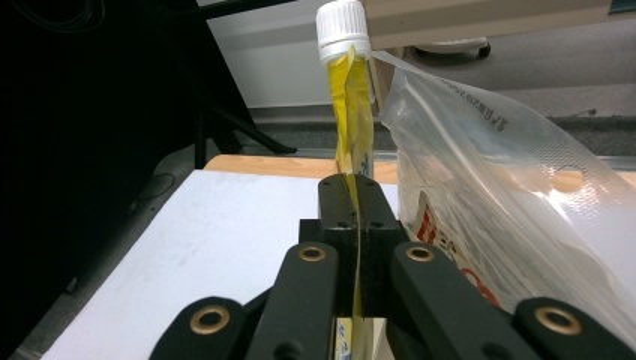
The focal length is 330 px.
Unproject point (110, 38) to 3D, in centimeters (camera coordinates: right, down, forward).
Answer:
(-82.1, -56.1, 128.4)

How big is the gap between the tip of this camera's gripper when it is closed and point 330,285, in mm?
53

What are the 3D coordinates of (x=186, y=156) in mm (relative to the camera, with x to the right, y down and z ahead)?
(-684, -120, 1709)

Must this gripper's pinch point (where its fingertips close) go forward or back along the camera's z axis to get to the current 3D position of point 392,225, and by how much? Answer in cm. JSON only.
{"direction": "back", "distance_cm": 2.9}

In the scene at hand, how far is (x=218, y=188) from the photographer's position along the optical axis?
0.563 metres

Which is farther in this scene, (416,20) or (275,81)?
(275,81)

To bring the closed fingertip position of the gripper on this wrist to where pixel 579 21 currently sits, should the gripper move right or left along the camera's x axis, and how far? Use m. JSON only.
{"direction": "right", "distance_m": 0.864}

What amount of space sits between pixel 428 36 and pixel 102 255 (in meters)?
1.644

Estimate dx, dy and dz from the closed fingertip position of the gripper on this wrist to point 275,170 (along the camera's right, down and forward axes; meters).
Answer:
(-0.082, -0.023, 0.462)

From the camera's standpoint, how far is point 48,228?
1.192 meters

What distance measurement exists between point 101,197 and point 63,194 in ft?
0.502

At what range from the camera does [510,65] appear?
1535 millimetres

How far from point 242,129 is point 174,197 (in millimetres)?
989

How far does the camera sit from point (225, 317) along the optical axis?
0.181 ft

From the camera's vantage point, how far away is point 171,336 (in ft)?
0.167

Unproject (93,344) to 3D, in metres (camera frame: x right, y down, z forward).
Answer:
(-0.288, 0.213, 0.417)

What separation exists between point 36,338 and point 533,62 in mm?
2387

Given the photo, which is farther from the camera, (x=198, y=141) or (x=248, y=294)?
(x=198, y=141)

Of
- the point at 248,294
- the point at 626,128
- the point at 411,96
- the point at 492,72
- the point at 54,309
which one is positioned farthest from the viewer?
the point at 492,72

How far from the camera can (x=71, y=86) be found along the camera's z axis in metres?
1.187

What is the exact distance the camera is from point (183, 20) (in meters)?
1.247

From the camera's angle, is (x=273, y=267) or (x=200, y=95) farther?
(x=200, y=95)

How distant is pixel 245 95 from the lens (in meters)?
1.740

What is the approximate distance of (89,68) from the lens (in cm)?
123.3

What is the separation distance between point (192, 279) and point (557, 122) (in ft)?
4.531

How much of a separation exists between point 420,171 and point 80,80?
1.441m

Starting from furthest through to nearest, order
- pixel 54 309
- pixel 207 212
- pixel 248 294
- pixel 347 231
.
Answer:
pixel 54 309 → pixel 207 212 → pixel 248 294 → pixel 347 231
